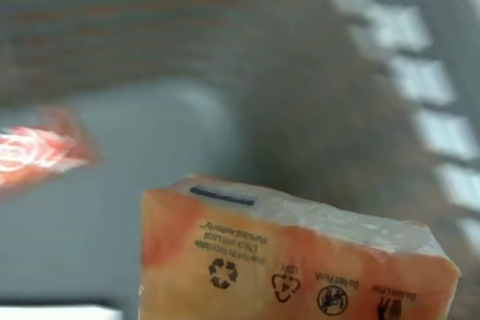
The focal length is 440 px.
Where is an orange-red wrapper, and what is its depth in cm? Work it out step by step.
Position in the image: (297, 290)
Edges: (140, 307), (445, 318)
Size in pixels = sqrt((445 - 140)^2 + (318 - 307)^2) = 305 px
Real size: about 5.0 cm
Depth = focal length * real size / size in pixels = 440 * 5.0 / 305 = 7.2 cm
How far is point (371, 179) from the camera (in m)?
0.320
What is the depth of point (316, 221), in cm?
7.6
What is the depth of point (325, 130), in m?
0.339
